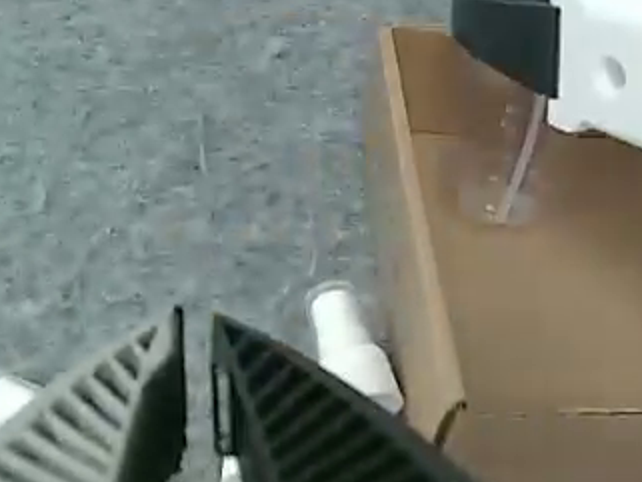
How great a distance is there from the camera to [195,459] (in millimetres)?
264

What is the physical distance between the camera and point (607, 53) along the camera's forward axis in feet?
0.72

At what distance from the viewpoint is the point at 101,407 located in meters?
0.10

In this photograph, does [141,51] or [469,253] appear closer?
[469,253]

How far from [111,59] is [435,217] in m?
0.16

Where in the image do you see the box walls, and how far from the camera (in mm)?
[415,239], 257 mm

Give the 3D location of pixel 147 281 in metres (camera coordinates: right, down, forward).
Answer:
(-0.059, 0.014, 0.306)

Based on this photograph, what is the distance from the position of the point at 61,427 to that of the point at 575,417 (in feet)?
0.51

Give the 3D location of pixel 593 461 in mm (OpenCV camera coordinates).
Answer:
(71, 57, 244)

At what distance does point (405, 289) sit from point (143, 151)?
0.443 ft

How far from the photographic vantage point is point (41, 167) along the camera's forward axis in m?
0.34

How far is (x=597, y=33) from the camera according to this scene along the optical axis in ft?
0.72

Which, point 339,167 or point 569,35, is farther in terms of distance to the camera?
point 339,167

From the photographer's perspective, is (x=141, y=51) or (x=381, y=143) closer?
(x=381, y=143)

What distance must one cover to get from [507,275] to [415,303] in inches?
2.97

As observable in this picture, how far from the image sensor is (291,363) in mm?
119

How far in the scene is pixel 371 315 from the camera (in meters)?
0.30

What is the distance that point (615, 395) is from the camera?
29.1cm
